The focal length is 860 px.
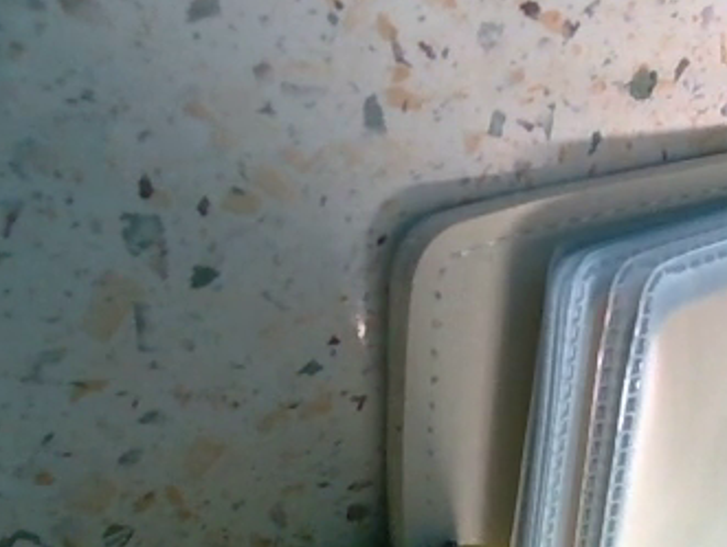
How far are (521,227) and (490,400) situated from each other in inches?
0.72

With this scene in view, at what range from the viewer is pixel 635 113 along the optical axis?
0.085m

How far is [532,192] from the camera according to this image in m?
0.082

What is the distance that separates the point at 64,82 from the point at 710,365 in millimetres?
69

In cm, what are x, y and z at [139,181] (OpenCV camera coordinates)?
(-1.6, -0.7, 6.3)

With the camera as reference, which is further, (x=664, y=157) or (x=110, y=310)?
(x=664, y=157)

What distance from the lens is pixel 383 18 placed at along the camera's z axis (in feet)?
0.222

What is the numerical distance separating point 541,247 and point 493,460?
0.076 ft

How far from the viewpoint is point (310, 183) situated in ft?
0.230

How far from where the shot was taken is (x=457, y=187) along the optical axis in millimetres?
78

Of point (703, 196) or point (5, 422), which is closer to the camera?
point (5, 422)

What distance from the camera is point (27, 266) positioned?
6.1cm

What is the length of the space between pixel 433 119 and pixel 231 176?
1.9 centimetres

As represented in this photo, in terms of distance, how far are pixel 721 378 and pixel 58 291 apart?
0.225 feet

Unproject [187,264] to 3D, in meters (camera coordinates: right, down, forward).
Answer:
(-0.014, -0.001, 0.067)

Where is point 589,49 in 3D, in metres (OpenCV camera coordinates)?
(0.021, -0.021, 0.079)

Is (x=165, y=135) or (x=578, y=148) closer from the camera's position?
(x=165, y=135)

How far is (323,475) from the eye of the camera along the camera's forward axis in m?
0.083

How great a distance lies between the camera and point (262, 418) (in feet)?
0.252

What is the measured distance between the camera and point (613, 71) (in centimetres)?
8.2
